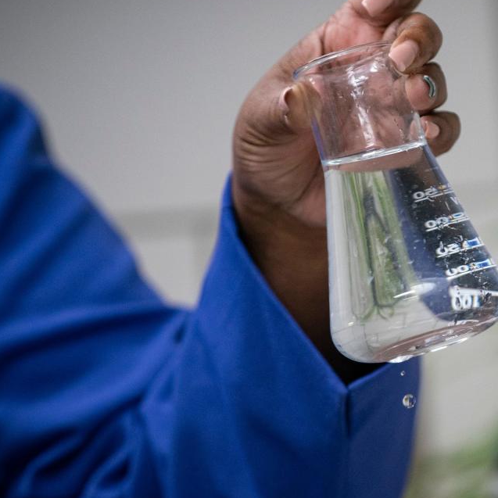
approx. length of the glass flask located at (392,218)	13.9 centimeters
